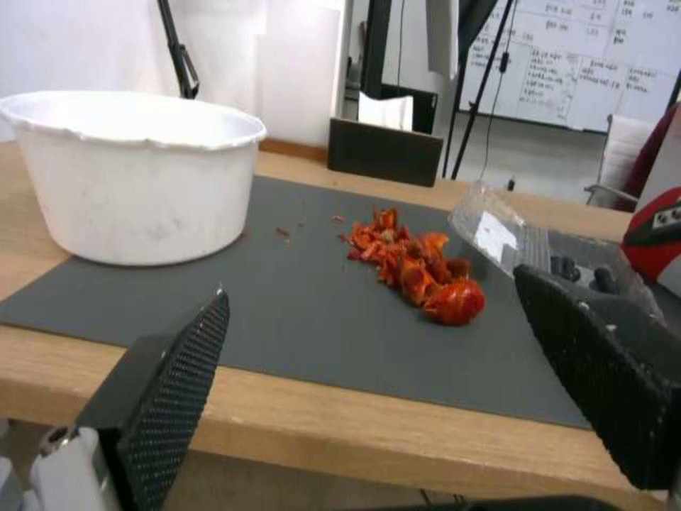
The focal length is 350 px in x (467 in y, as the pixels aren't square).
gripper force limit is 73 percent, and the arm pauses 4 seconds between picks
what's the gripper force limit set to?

the gripper force limit is 73 percent.

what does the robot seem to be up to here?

it looks like it's clearing up bits and containers from a table.

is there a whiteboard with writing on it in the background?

yes, there is

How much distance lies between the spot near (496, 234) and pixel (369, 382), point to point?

258 millimetres

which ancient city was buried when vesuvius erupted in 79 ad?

pompeii

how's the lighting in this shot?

bright, a bit washed out on the left

